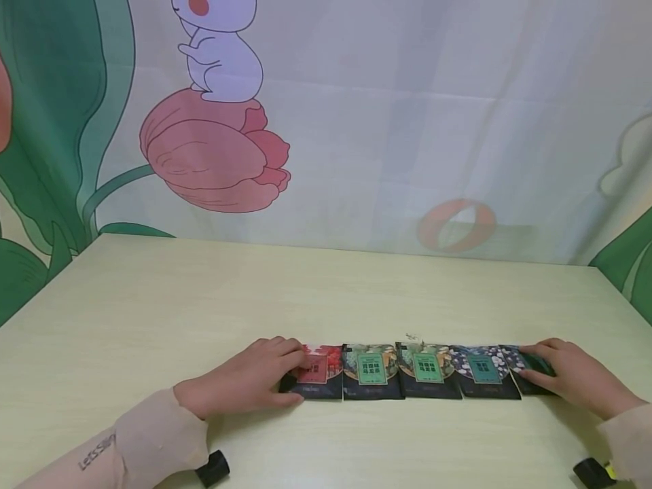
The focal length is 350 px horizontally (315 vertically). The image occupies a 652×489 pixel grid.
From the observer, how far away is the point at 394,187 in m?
0.596

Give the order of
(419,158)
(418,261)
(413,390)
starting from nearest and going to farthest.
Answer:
(413,390) → (419,158) → (418,261)

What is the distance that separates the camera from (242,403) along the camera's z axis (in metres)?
0.374

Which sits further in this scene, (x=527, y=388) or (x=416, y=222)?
(x=416, y=222)

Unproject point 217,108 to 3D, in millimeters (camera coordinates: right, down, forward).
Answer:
(-160, -223, 534)

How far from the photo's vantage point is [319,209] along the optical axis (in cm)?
63.6

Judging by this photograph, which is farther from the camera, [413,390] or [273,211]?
[273,211]

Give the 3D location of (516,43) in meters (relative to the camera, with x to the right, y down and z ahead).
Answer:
(0.253, -0.296, 0.451)

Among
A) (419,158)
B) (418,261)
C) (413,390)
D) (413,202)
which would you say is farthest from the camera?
(418,261)

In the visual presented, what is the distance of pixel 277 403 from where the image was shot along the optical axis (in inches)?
15.68

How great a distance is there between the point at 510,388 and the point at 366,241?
13.98 inches

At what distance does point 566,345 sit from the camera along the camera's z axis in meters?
0.448

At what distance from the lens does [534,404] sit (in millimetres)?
435

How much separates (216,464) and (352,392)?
0.558ft

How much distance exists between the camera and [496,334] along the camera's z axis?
0.531 m

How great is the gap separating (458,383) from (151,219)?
60.9 cm

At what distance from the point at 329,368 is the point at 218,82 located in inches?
18.40

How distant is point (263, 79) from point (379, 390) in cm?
49.4

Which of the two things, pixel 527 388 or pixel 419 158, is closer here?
pixel 527 388

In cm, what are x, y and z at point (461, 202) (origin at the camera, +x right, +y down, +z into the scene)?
(24.2, -8.3, 61.1)

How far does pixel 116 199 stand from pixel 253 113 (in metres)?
0.323

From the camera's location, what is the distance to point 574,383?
388 mm

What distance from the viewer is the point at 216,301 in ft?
1.846
